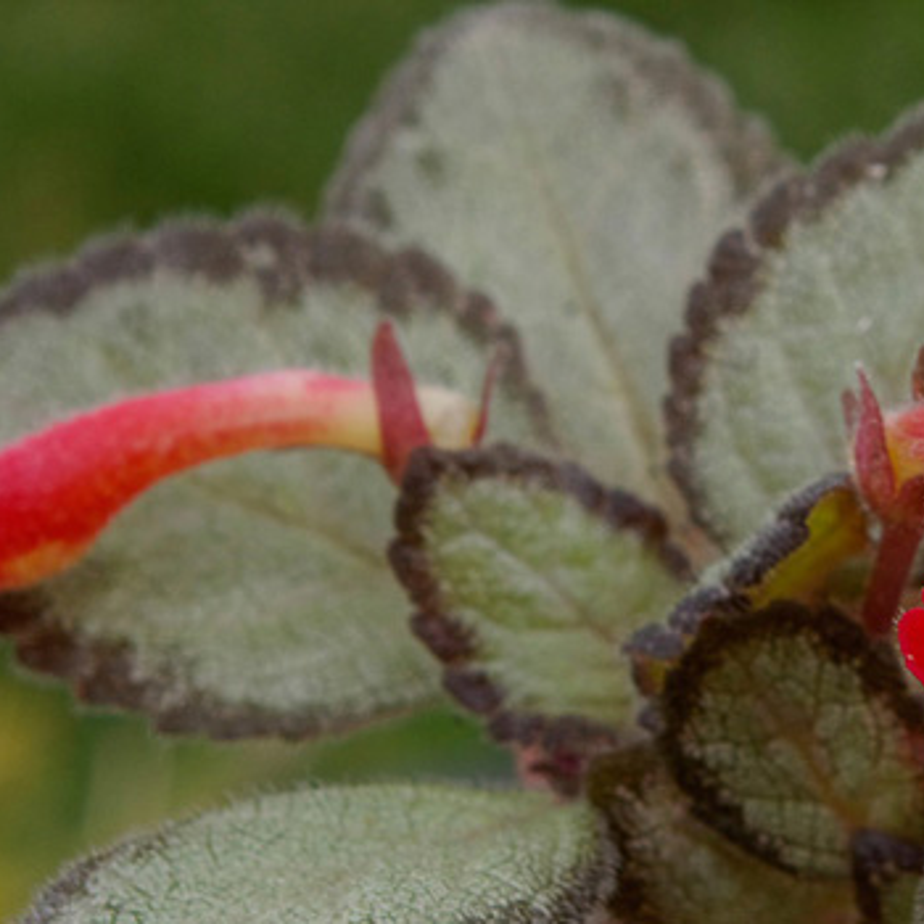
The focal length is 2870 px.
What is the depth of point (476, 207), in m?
0.173
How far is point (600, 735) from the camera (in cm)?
14.6
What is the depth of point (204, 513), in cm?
16.0
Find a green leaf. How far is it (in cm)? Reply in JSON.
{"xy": [223, 531], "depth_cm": 15.9}
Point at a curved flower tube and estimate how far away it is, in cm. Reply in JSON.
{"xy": [99, 484], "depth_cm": 14.7}
